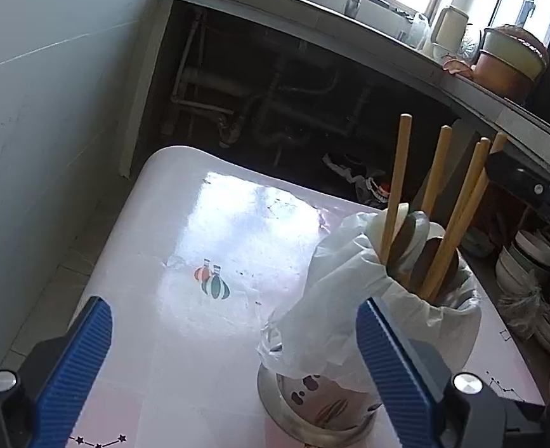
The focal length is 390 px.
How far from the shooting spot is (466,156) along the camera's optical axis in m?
1.051

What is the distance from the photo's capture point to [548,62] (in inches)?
35.13

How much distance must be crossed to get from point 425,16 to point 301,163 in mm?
975

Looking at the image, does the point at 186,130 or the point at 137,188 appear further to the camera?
the point at 186,130

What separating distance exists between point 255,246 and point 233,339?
0.497ft

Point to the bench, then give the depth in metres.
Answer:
(229, 236), 0.477 metres

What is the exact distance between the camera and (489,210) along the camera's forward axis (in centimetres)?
110.5

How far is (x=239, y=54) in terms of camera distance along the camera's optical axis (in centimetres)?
153.1

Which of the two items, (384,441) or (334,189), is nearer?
(384,441)

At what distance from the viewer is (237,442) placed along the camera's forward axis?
0.866 ft

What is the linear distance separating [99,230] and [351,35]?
0.958 metres

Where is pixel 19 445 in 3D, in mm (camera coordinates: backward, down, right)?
(-58, 46, -50)

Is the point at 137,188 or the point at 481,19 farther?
the point at 481,19

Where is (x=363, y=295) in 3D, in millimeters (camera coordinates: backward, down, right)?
(-217, 40, 51)

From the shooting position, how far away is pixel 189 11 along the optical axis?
1290mm

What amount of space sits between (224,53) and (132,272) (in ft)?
4.609

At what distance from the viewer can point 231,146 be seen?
66.25 inches

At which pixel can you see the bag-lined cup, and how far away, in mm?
(318, 405), 279 mm

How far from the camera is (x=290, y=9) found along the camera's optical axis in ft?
3.353
